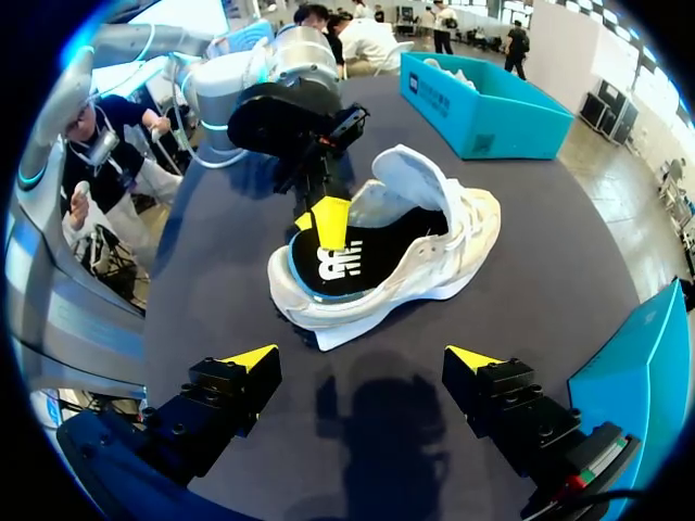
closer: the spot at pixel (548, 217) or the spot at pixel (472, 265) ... The spot at pixel (472, 265).
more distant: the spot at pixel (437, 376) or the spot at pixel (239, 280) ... The spot at pixel (239, 280).
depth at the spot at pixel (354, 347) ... 24.0 cm.
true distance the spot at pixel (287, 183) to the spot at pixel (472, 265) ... 21.3 cm.
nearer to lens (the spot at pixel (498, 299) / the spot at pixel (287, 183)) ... The spot at pixel (287, 183).
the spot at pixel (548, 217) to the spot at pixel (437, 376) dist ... 33.3 cm.
